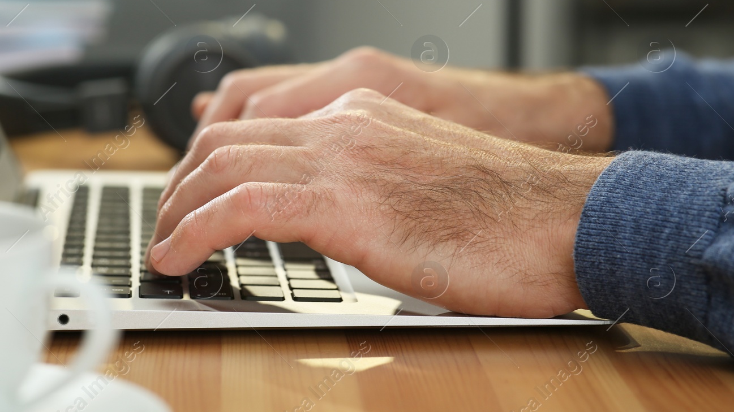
Operator: Give me the range from the camera to the knit sweater cuff located at (652, 240). Measure in mm. Return JSON.
Robot: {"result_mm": 426}
